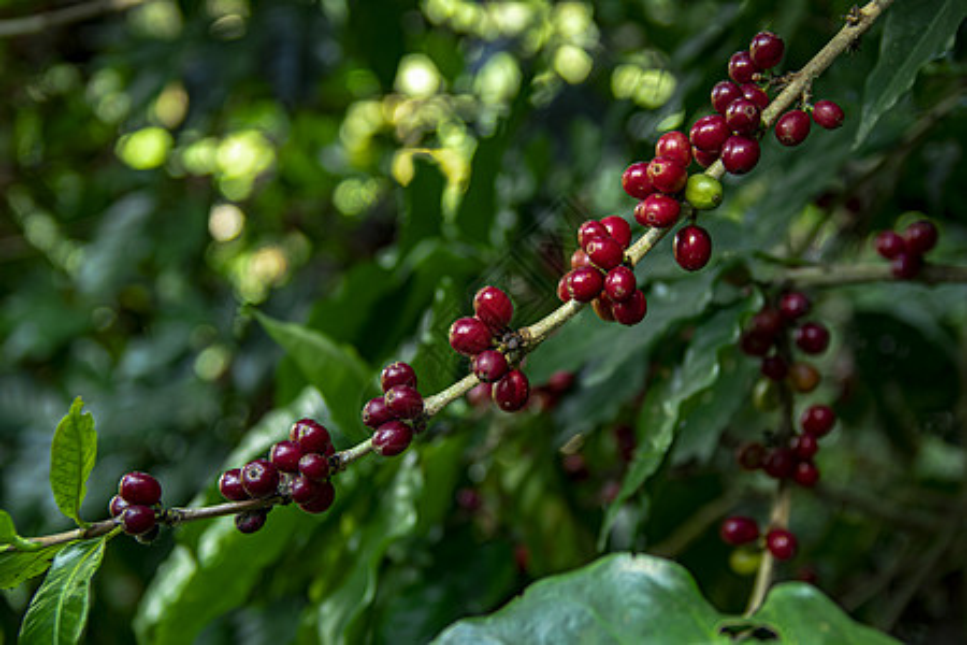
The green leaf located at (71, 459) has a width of 1.6 centimetres.
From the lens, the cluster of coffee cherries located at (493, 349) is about 47.0 centimetres away.
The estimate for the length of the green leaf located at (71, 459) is 4.3 centimetres.
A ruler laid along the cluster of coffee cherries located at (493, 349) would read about 4.6 centimetres.
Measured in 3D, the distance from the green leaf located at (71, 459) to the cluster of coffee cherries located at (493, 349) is 15.8 centimetres.
